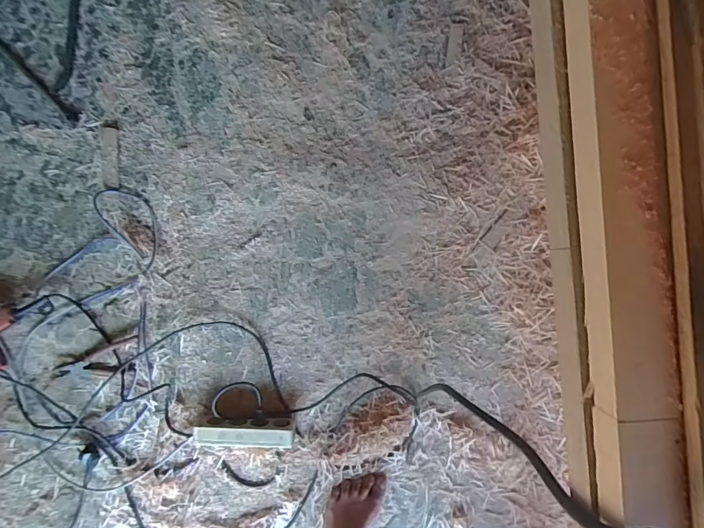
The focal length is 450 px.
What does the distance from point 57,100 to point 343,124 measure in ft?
1.973

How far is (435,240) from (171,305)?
1.868ft

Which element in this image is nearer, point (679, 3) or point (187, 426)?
point (679, 3)

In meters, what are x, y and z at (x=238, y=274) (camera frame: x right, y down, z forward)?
(-0.241, 0.021, 0.946)

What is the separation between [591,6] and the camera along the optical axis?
0.600 feet

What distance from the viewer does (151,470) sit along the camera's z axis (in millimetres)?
932

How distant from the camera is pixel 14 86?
3.082 feet

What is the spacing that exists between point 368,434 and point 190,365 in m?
0.400

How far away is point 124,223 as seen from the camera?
93.3cm

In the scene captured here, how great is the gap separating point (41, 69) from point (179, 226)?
17.17 inches

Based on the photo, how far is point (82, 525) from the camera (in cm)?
93.5

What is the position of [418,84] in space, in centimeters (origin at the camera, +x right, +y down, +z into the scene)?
(14.0, -37.5, 93.3)

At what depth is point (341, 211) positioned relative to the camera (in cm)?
94.5

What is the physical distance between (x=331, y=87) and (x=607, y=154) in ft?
2.762

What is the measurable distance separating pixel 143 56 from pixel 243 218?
1.288 ft

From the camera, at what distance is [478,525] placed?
3.120 ft

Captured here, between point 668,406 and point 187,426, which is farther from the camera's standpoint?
point 187,426

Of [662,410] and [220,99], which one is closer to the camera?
[662,410]

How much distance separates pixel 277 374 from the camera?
3.088ft

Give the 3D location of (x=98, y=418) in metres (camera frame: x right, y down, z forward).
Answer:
(-0.537, 0.327, 0.946)

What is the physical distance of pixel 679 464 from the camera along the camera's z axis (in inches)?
7.26
